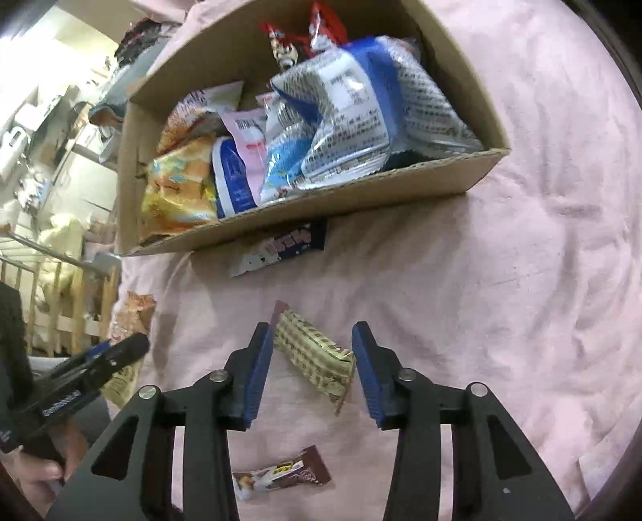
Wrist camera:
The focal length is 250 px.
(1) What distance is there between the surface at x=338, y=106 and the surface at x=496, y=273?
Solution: A string stretched from the surface at x=338, y=106 to the surface at x=496, y=273 would measure 0.131 m.
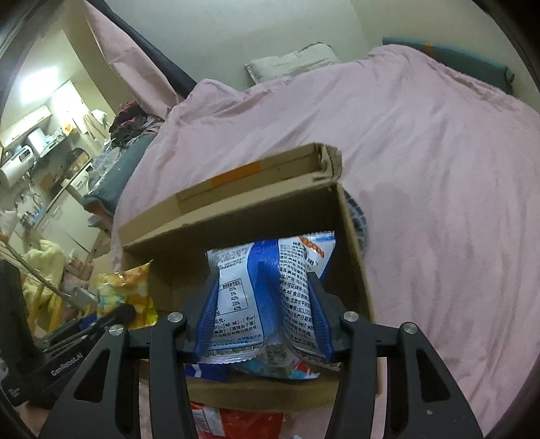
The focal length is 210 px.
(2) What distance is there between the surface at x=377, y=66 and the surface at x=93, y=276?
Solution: A string stretched from the surface at x=377, y=66 to the surface at x=93, y=276 would measure 2.779 m.
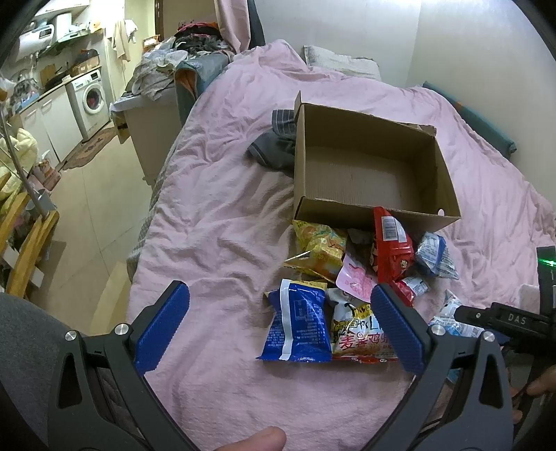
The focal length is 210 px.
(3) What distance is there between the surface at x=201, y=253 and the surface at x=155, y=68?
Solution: A string stretched from the surface at x=201, y=253 to the surface at x=155, y=68 would measure 0.801 m.
